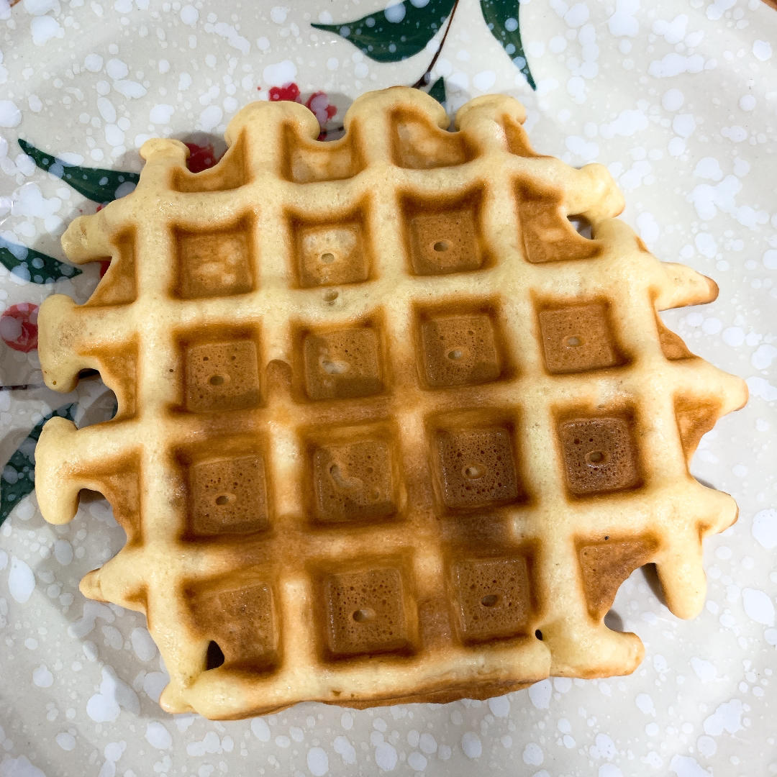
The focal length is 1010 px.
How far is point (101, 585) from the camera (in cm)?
22.8
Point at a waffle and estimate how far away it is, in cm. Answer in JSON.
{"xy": [379, 408], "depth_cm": 22.3}
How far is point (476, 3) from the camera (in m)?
0.27
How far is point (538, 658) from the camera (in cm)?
21.9
